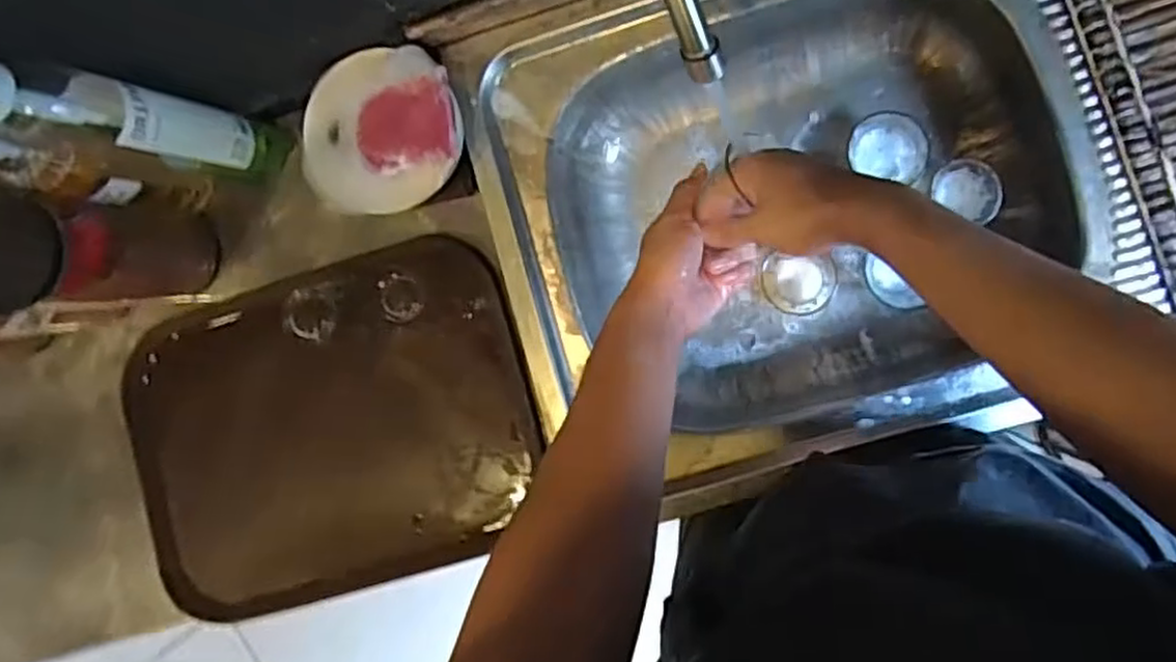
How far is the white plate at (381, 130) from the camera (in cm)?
67.3
